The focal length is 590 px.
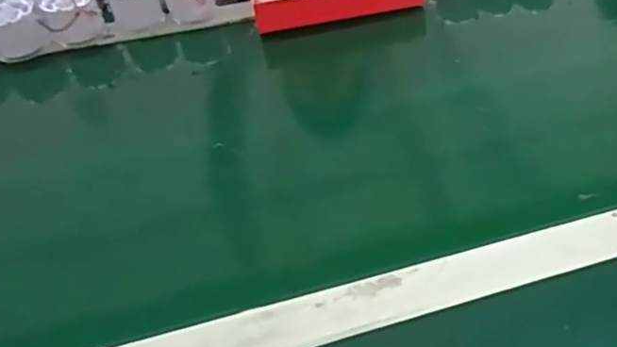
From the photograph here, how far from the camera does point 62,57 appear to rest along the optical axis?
0.767m

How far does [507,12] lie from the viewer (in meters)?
0.796

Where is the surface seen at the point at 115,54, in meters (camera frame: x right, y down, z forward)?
(-0.230, -0.151, 0.783)

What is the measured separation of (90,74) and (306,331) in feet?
1.603

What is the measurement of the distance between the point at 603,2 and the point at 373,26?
37.1 centimetres

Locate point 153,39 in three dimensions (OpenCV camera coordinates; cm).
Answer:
(-18.7, -17.1, 78.0)

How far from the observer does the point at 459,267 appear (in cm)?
45.3

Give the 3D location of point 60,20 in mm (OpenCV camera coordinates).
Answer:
(-270, -176, 721)

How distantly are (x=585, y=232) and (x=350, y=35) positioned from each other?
41.8cm

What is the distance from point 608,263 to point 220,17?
0.531 metres

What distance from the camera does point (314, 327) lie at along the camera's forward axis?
0.451 m

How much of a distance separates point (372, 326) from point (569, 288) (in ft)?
0.484

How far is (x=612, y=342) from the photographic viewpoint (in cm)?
39.4

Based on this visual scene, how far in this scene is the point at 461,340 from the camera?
0.428m

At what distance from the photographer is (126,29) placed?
2.499ft

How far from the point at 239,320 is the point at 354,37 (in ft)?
1.387

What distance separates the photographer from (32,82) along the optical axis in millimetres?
787

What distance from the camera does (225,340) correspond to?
0.454 meters
